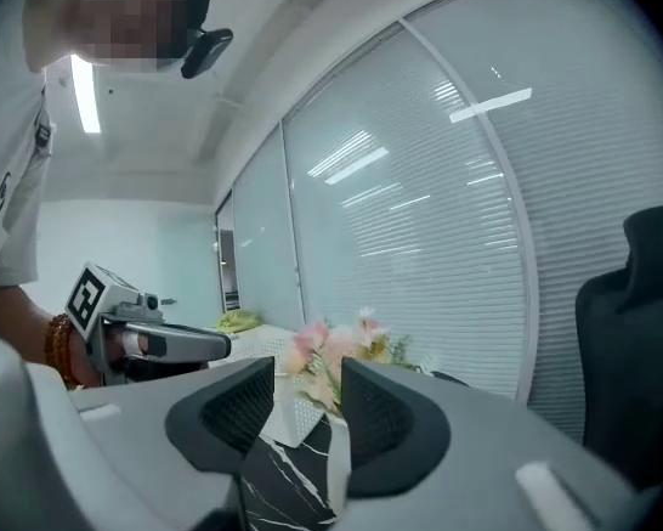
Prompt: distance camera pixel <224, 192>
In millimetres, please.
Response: About 2125 mm.

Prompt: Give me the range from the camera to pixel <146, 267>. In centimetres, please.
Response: Its depth is about 175.0 cm.

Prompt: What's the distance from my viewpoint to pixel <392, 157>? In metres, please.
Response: Roughly 0.717 m.

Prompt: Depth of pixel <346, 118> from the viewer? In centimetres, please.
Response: Maybe 85.4 cm.

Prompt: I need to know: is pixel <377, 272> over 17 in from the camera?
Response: Yes

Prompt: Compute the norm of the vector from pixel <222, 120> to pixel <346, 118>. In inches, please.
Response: roughly 91.4 in

